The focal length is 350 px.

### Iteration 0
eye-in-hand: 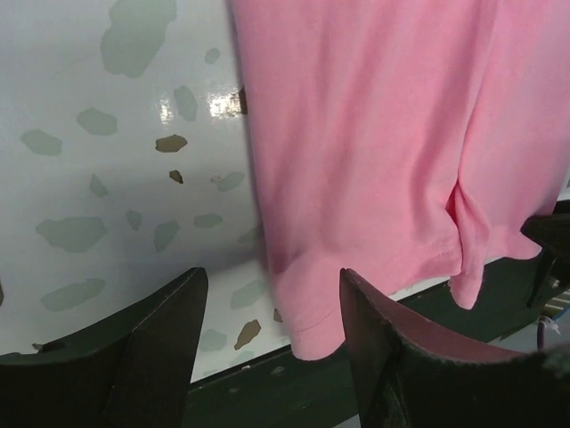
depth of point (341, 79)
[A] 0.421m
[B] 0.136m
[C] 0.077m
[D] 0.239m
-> [B]
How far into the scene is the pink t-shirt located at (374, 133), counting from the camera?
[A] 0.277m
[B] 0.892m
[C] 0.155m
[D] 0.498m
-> [C]
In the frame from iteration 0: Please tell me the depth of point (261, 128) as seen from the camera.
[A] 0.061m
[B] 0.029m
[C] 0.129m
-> [C]

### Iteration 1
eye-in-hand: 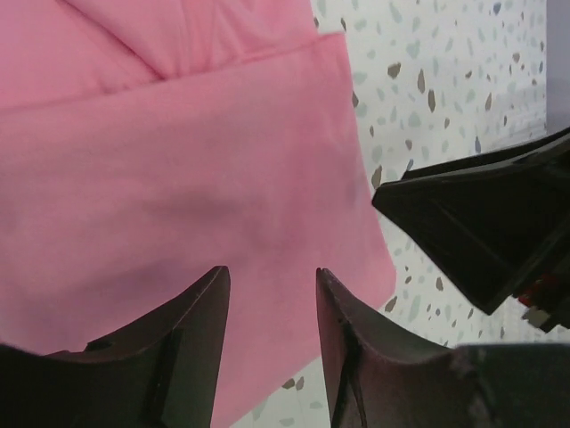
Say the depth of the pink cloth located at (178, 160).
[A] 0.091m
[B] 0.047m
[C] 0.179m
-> [C]
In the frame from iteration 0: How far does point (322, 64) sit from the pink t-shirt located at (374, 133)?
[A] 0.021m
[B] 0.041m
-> [B]

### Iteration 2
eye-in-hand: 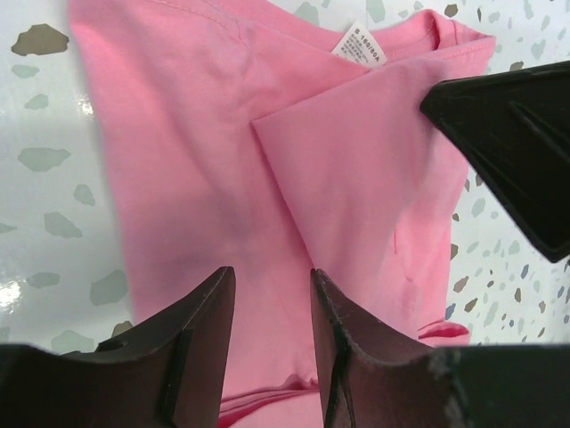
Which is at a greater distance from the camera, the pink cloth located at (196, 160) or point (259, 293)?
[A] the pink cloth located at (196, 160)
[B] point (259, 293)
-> [B]
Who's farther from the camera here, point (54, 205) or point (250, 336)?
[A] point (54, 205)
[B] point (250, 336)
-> [B]
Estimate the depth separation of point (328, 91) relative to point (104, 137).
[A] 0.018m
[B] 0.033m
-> [B]

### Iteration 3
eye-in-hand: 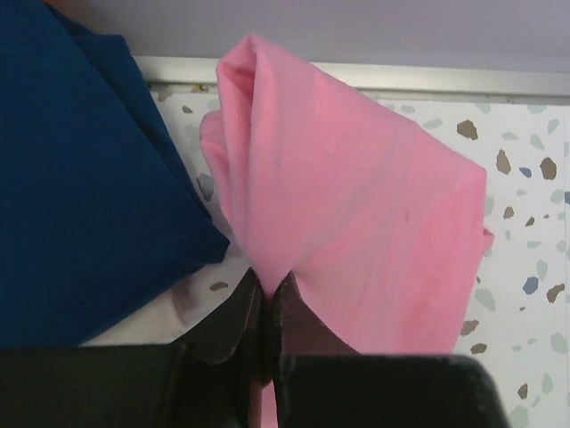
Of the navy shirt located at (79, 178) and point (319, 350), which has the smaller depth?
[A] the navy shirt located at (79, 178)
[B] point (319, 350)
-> [B]
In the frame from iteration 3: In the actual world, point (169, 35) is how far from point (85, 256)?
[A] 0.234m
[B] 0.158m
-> [B]
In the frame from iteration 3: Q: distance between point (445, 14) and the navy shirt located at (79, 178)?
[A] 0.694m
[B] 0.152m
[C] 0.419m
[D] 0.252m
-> [D]
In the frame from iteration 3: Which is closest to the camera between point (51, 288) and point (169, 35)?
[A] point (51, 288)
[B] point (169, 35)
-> [A]
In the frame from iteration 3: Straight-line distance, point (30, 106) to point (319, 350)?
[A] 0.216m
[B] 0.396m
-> [A]
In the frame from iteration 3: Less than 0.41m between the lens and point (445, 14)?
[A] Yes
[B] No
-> [A]
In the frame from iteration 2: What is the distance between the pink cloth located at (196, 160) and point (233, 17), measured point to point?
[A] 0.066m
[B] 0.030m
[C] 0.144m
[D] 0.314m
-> [A]
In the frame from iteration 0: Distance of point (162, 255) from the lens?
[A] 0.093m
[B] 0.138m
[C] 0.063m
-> [B]
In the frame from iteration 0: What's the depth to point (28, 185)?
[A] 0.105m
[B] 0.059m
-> [A]
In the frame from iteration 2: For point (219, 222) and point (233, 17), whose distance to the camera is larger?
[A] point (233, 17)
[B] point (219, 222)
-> [B]
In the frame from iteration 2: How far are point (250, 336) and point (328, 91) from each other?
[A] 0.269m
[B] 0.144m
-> [B]
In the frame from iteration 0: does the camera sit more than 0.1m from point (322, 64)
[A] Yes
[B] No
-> [A]
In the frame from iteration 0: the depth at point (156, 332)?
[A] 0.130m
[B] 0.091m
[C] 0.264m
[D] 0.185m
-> [B]
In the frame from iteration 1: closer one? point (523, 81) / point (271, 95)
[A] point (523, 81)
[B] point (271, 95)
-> [B]
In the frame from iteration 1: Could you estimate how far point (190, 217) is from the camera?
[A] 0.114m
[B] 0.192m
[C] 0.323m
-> [B]
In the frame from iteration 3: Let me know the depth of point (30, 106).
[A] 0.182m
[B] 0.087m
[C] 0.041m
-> [A]
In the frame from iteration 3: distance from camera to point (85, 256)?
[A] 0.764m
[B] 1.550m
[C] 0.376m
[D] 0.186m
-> [D]
